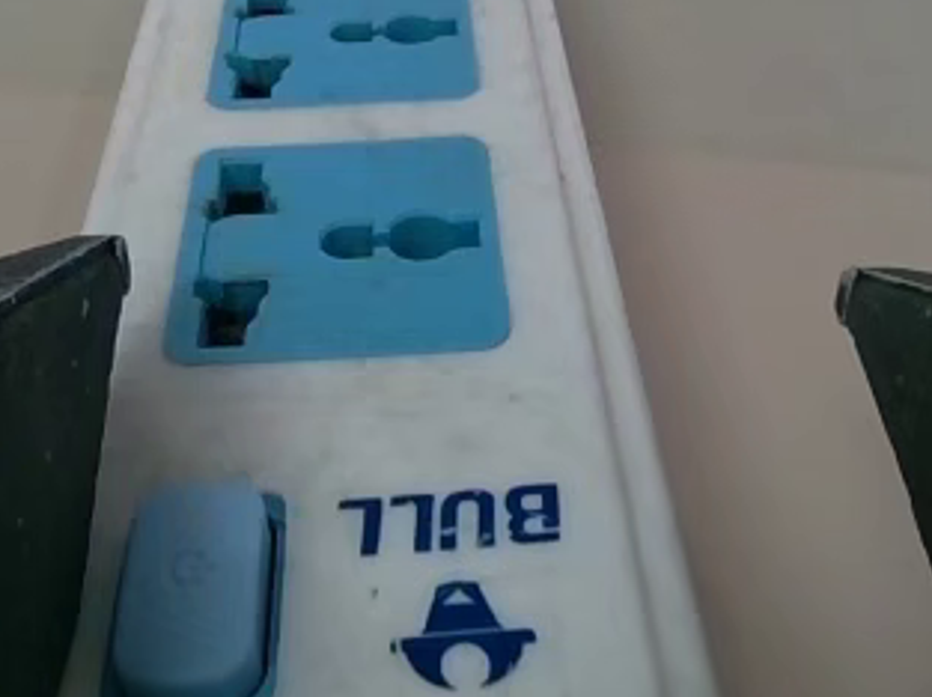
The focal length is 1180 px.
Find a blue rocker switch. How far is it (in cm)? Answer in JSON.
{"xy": [195, 597], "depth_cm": 8.6}
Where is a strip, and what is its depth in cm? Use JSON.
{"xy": [608, 361], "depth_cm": 10.5}
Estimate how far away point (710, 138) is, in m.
0.18
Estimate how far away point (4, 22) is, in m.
0.20
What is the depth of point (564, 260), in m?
0.12
